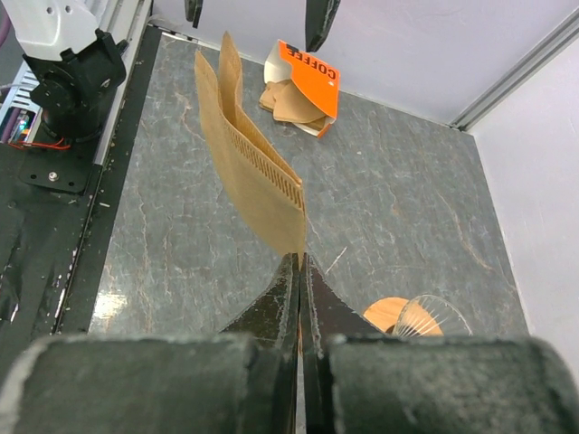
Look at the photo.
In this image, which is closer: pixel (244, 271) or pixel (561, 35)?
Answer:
pixel (244, 271)
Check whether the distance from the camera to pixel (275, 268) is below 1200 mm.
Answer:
yes
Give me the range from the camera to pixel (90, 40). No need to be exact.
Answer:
412 mm
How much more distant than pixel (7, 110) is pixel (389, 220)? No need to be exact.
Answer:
166 mm
